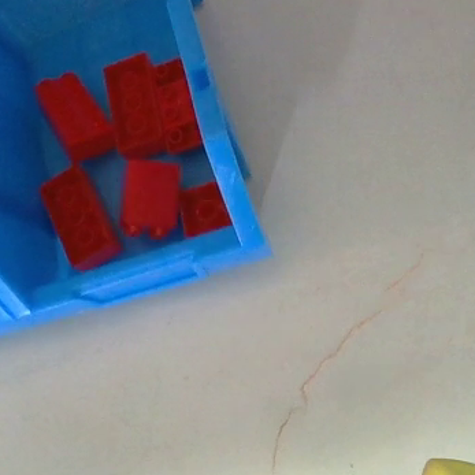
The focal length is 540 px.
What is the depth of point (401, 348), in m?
0.30
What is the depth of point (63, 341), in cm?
36.7
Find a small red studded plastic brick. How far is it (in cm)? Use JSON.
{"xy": [84, 226], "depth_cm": 34.9}
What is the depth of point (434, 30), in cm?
32.2
